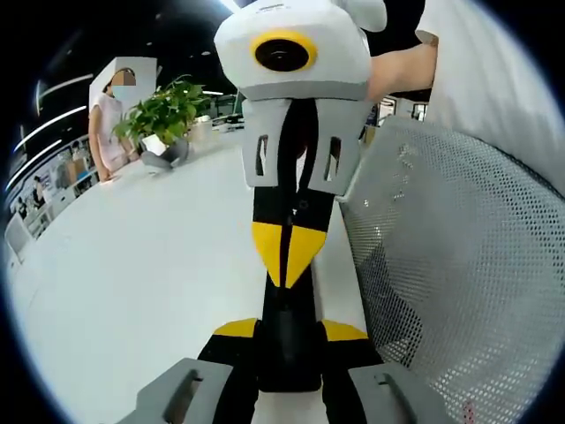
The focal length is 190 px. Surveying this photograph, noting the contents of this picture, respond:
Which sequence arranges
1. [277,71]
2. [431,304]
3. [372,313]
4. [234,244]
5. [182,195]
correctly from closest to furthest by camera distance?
[277,71] → [431,304] → [372,313] → [234,244] → [182,195]

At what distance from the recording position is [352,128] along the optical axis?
0.097m

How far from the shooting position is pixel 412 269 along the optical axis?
13.0 centimetres

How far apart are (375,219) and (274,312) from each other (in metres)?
0.146

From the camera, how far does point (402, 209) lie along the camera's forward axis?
6.40 inches

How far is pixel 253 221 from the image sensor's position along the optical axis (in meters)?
0.129

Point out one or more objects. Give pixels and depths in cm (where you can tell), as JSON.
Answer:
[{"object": "white bench", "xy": [132, 283]}, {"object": "person", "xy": [106, 132]}, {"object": "potted plant", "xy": [163, 115], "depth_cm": 41.1}]

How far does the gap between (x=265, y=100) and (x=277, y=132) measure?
24 millimetres

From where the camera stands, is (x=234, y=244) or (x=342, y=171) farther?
(x=234, y=244)

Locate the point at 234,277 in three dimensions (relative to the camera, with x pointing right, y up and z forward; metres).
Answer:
(-0.055, -0.047, 0.165)

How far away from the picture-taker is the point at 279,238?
12.7 cm

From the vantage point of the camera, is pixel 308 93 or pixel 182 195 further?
pixel 182 195

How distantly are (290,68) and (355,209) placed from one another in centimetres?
20.3

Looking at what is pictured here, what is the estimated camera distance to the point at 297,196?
121 millimetres

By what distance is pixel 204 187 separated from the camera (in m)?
0.337

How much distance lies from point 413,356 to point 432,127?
0.216 m

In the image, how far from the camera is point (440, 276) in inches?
4.03

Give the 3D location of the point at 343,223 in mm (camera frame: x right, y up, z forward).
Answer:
(67, 6, 238)
